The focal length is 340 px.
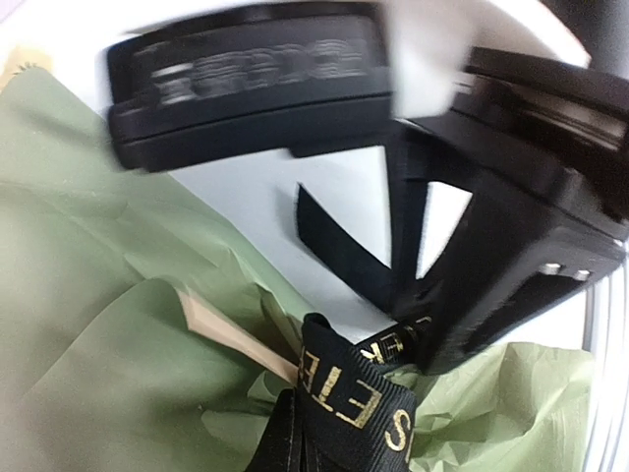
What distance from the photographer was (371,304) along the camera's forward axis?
0.642 ft

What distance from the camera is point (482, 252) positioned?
7.2 centimetres

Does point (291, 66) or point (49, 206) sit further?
point (49, 206)

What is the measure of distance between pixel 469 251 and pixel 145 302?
0.439 feet

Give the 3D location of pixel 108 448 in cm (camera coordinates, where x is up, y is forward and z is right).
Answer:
(-10.1, 11.3, -9.2)

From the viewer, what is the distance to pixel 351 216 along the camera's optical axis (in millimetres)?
213

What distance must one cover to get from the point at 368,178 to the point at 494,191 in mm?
165

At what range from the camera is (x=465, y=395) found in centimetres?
13.4

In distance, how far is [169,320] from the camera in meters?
0.14

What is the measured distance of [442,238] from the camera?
213 mm

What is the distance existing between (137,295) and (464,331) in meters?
0.14

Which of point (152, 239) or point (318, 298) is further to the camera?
point (318, 298)

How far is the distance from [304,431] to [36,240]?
15.8 cm

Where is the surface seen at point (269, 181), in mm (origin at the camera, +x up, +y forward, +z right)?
(31, 215, -24)

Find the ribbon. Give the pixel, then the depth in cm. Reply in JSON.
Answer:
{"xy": [344, 388], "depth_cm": 7.8}

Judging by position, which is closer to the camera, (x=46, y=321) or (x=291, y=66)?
(x=291, y=66)

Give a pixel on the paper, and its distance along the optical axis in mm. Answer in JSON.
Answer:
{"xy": [98, 295], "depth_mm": 140}

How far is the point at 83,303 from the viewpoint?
0.14 metres

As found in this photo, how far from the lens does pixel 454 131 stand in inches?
2.83
